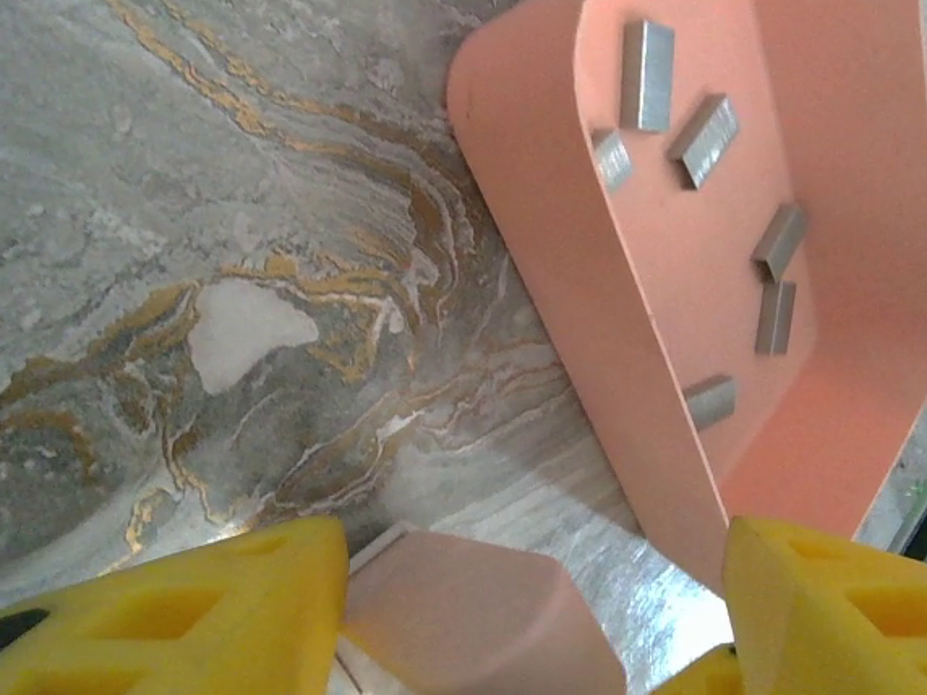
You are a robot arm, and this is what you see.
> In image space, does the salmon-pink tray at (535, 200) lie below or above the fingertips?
Above
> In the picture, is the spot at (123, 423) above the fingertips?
Yes
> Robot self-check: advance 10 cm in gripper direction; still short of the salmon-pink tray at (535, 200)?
No
